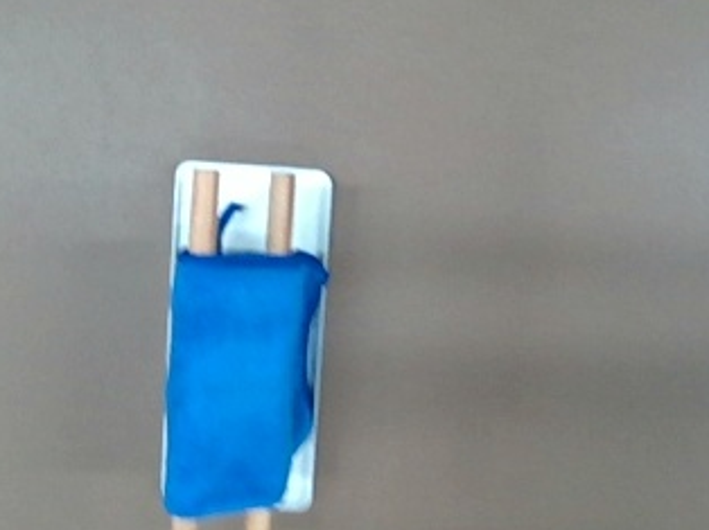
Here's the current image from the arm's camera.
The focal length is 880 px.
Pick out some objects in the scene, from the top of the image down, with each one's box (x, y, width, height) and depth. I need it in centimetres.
white rectangular tray: [169, 160, 165, 352]; 54.0 cm
blue cloth: [165, 253, 162, 266]; 49.7 cm

